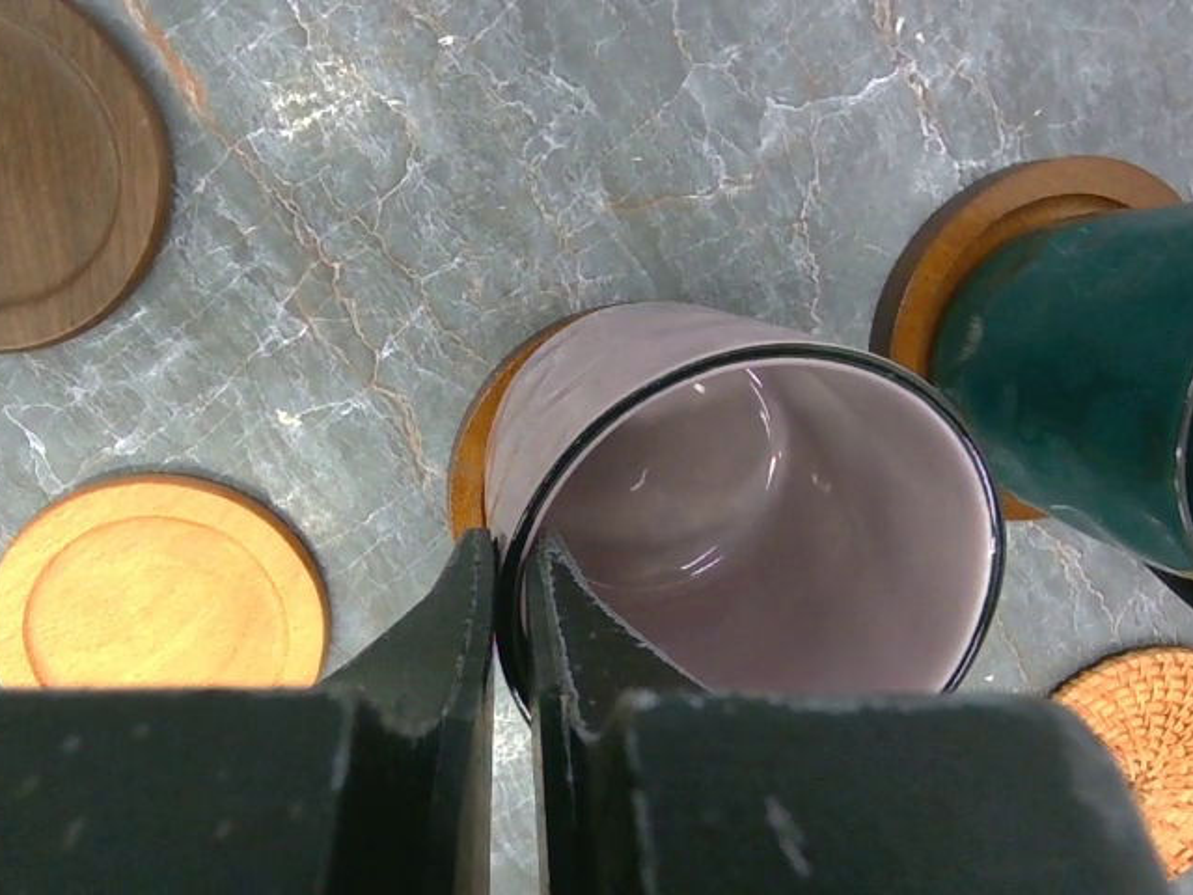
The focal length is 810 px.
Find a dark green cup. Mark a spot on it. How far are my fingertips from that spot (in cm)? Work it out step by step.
Where the fingertips would meet: at (515, 543), depth: about 14.9 cm
Dark green cup: at (1126, 344), depth: about 17.0 cm
Forward = object depth - fingertip depth = 17.0 - 14.9 = 2.1 cm
Right of the fingertips: about 13.0 cm
Down from the fingertips: about -4.0 cm
Straight-line distance = sqrt(forward^2 + right^2 + down^2) = sqrt(2.1^2 + 13.0^2 + (-4.0)^2) = 13.8 cm
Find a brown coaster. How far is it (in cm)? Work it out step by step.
Position in the image: (1039, 194)
Opposite edges: (873, 332), (1121, 161)
Span in the image = sqrt((1121 - 873)^2 + (332 - 161)^2) = 301 px
Physical span: about 8.4 cm
Depth = focal length * physical span / span in the image = 810 * 8.4 / 301 = 22.6 cm
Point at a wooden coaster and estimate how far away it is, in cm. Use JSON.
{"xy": [155, 592], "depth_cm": 22.0}
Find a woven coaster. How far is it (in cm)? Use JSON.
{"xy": [1165, 703], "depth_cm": 28.7}
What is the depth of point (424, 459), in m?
0.228
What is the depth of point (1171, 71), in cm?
23.5
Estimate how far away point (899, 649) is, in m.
0.150
